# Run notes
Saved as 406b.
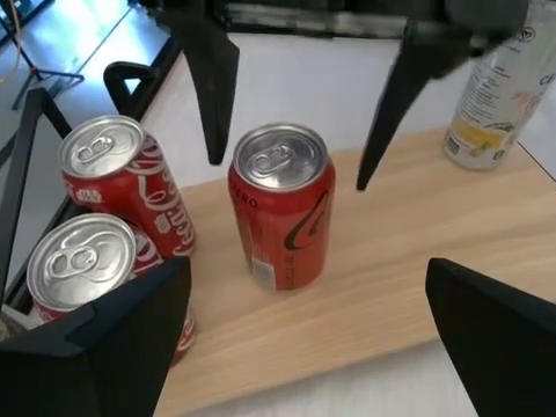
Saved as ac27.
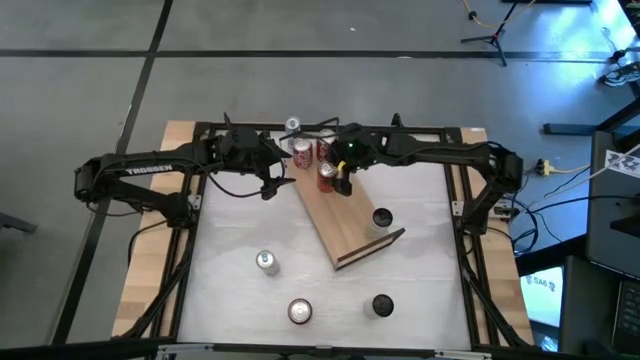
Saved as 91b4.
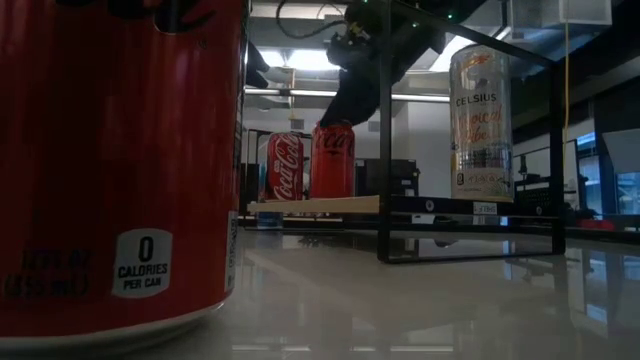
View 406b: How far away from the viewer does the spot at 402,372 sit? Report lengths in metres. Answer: ~0.298 m
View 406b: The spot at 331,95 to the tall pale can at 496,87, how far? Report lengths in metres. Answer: ~0.237 m
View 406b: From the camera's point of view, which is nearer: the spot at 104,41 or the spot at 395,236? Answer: the spot at 395,236
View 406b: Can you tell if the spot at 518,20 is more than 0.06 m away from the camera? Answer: yes
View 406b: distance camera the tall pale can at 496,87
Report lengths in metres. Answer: ~0.295 m
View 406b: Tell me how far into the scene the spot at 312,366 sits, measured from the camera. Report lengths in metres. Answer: ~0.259 m
